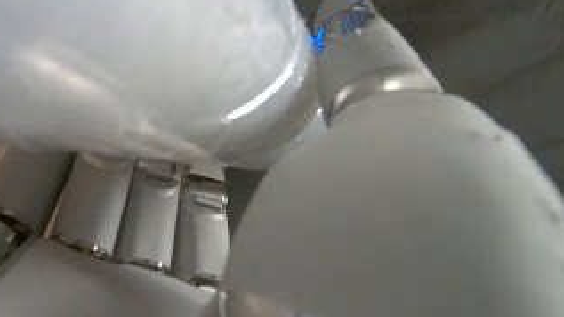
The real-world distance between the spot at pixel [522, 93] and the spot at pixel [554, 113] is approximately 50 mm.
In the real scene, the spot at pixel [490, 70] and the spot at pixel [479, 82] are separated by 30 mm, point to point.
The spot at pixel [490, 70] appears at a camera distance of 714 mm.
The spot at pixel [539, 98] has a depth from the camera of 715 mm.
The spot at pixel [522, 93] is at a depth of 711 mm.
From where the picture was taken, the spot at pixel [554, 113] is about 710 mm away.
